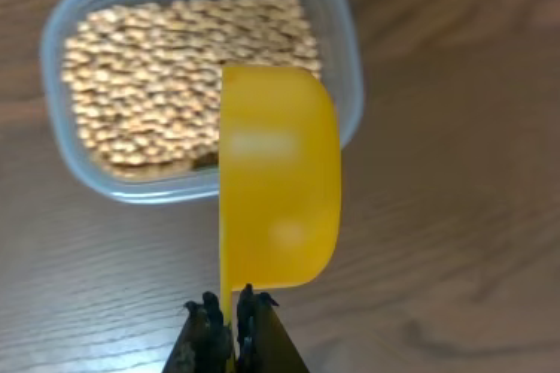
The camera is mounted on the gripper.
Width across the yellow scoop at (277,121), please. Give it in millimetres. Leave out the unit. 27
Longest visible extent of the yellow scoop at (277,121), in millimetres? Leave out the unit. 49
How far off is the yellow scoop at (277,121) from whoever took this picture, in millimetres? Leave out the unit. 102
